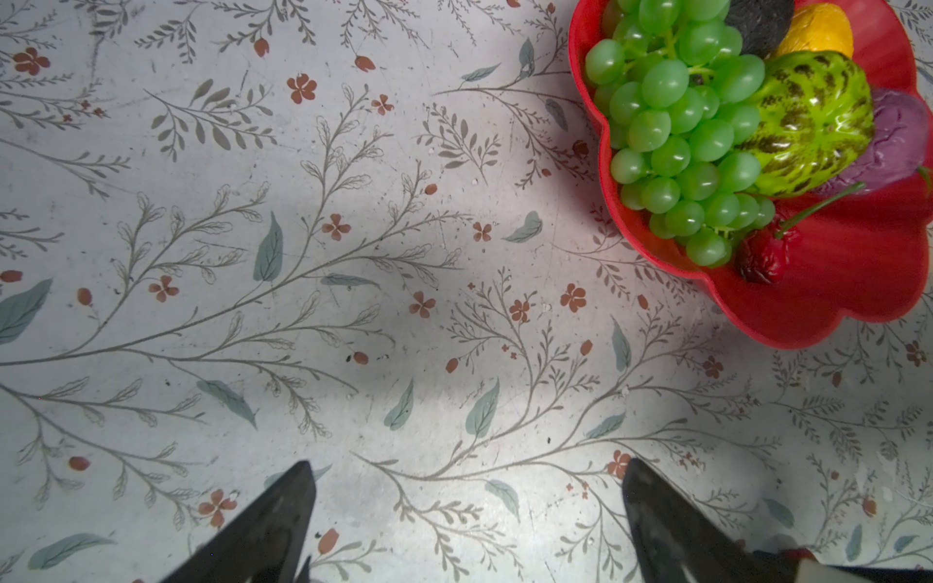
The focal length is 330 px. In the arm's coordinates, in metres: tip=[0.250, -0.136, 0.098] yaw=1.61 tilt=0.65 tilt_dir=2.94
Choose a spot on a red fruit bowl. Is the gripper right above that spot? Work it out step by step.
Red fruit bowl: pixel (850, 233)
Spot straight below the gripper: (434, 419)
Error right in the image ≈ 0.267 m
Error up in the image ≈ 0.105 m
Image right, in the arm's axes = (cos(yaw), sin(yaw)) = (cos(1.61), sin(1.61)) = (-0.039, 0.999)
Image up, in the arm's axes = (-sin(yaw), cos(yaw)) = (-0.999, -0.039)
Move = error right × image right + error up × image up = 0.267 × (-0.039, 0.999) + 0.105 × (-0.999, -0.039) = (-0.115, 0.263) m
New position = tip + move = (0.250, -0.136) + (-0.115, 0.263) = (0.135, 0.127) m
Distance to move = √((-0.115)² + 0.263²) = 0.287 m
Lined up (within 0.02 m)? 0.287 ≥ 0.02, so no
